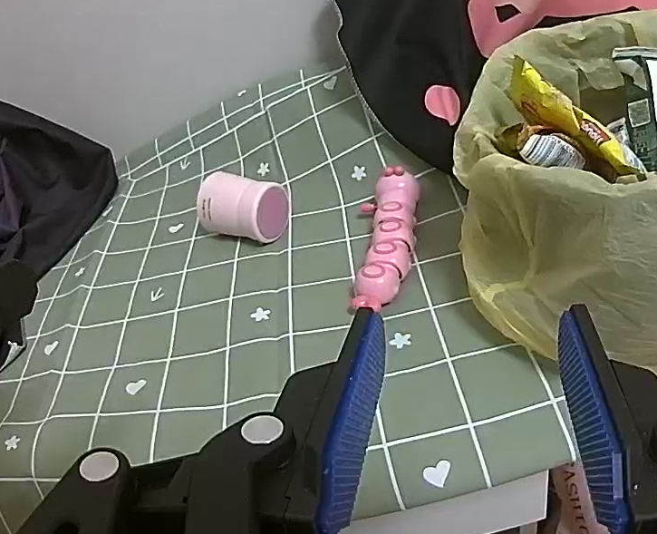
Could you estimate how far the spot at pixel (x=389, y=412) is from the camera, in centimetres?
31.9 cm
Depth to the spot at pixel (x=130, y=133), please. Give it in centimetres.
62.7 cm
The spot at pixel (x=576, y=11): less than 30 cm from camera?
No
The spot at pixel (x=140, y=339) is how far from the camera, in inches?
16.4 in
